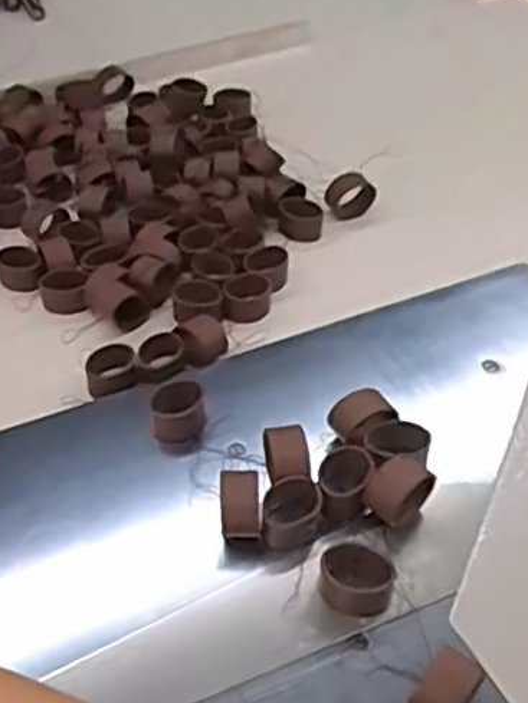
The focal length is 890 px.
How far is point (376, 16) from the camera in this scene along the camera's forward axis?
0.870m

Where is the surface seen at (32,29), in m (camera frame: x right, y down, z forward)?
(-0.264, -0.365, 1.014)

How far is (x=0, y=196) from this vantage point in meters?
0.614

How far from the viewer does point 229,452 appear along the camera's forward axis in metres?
0.448

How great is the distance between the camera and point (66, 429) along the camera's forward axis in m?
0.465

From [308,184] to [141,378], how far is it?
0.212 m

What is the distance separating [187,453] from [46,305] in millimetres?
160

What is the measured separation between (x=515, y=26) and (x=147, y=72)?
1.275 feet

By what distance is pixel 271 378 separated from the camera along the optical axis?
49.9 cm

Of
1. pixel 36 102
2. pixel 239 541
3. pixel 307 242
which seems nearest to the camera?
pixel 239 541

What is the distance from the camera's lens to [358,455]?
43.0 cm

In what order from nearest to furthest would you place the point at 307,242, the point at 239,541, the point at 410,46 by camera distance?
the point at 239,541 < the point at 307,242 < the point at 410,46

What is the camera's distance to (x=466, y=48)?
3.030 feet

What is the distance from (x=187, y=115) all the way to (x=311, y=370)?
11.68 inches

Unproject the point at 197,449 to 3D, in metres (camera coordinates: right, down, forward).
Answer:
(-0.034, 0.050, 0.454)

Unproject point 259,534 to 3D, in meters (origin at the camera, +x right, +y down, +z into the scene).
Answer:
(-0.002, 0.084, 0.404)

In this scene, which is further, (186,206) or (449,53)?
(449,53)

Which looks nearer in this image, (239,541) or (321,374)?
(239,541)

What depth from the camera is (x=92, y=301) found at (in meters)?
0.543

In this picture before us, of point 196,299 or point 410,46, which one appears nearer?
point 196,299

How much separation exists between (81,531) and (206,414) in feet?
0.305

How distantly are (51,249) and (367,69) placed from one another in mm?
456

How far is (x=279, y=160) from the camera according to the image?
2.078ft
